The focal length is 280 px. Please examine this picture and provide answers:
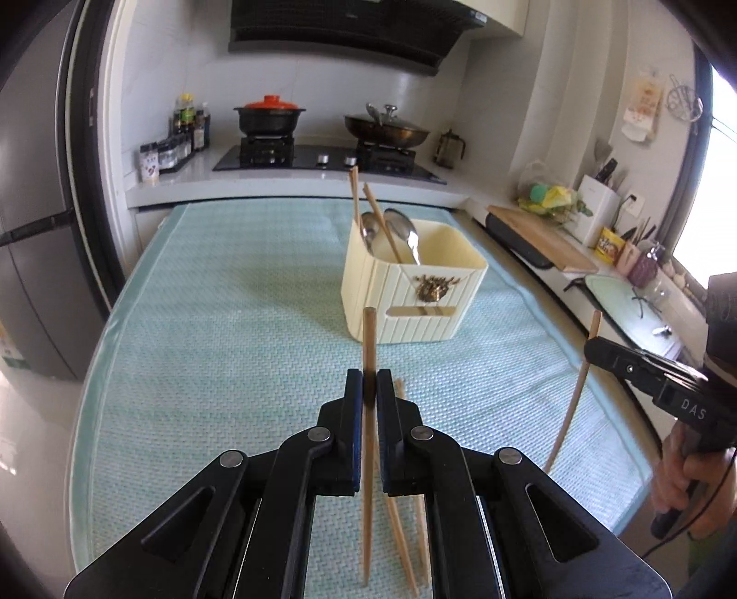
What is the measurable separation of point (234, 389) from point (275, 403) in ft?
0.164

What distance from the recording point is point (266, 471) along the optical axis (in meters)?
0.067

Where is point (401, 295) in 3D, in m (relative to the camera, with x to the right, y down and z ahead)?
(0.040, -0.011, 0.319)

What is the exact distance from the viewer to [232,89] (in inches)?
32.20

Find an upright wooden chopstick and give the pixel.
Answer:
(368, 341)

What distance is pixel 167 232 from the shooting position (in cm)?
49.0

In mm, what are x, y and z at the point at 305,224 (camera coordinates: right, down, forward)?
(-133, -177, 594)

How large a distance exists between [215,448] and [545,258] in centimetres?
70.7

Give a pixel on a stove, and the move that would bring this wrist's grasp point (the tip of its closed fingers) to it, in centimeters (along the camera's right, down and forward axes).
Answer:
[322, 159], offset (-13.0, -47.0, 63.7)

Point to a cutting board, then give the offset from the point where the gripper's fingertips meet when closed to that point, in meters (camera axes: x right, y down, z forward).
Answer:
(543, 235), offset (0.479, -0.223, 0.517)

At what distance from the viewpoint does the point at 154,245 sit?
44.7 cm

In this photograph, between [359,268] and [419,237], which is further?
[419,237]

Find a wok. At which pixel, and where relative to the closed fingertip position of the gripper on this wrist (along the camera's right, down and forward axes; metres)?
(386, 127), offset (0.065, -0.602, 0.651)

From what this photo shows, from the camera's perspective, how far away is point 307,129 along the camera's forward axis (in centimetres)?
105.0

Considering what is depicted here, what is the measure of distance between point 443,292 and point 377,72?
1170 mm

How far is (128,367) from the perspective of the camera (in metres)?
0.255

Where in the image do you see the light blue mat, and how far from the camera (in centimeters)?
[230, 323], 34.7 centimeters

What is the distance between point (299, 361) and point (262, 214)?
0.413m

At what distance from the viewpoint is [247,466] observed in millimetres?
65

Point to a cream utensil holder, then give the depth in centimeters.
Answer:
(414,295), 32.2 centimeters

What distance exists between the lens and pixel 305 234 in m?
0.560

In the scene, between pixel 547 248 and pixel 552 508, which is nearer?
pixel 552 508

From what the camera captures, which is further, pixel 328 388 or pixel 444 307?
pixel 444 307
